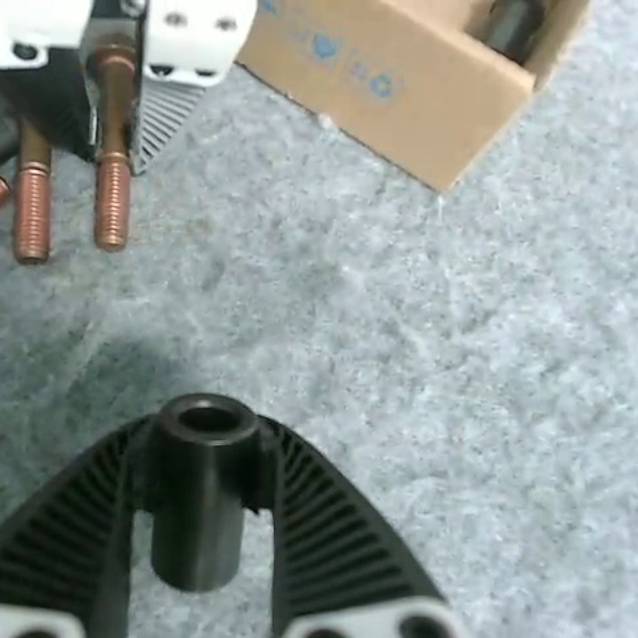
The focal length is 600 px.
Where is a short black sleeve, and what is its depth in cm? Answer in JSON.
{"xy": [194, 524], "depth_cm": 11.2}
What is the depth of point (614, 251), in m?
0.214
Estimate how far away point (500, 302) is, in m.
0.196
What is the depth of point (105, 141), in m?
0.186
